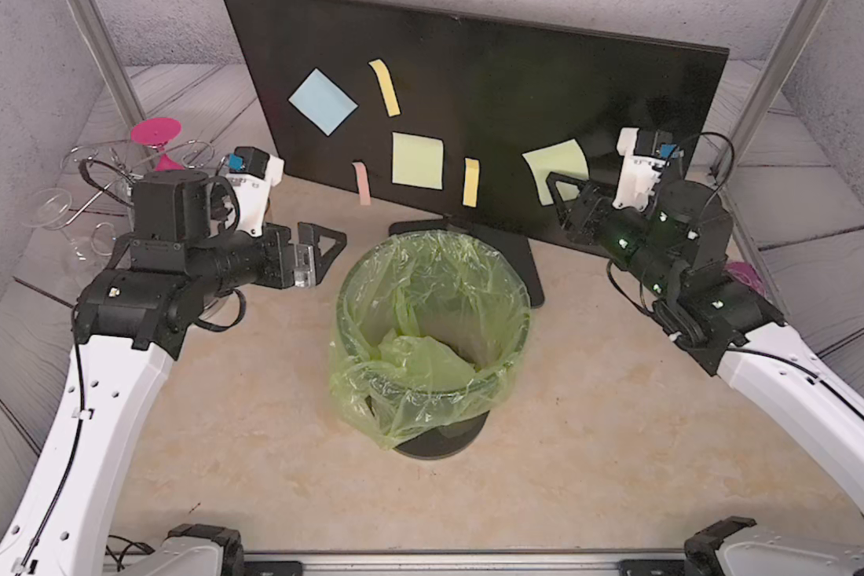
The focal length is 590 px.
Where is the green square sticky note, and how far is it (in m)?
(417, 160), 0.829 m
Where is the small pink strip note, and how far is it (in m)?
(364, 187), 0.931 m
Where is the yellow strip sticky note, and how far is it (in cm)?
(391, 103), 77.2 cm
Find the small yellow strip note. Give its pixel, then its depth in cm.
(472, 166), 82.2 cm
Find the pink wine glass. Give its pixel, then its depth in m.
(159, 130), 0.911 m
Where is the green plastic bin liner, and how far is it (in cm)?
(432, 324), 88.3 cm
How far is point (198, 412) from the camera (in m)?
0.908
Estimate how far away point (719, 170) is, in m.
1.242
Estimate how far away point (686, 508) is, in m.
0.813
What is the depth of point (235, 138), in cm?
120.0
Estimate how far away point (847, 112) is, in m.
0.922
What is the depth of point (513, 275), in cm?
74.6
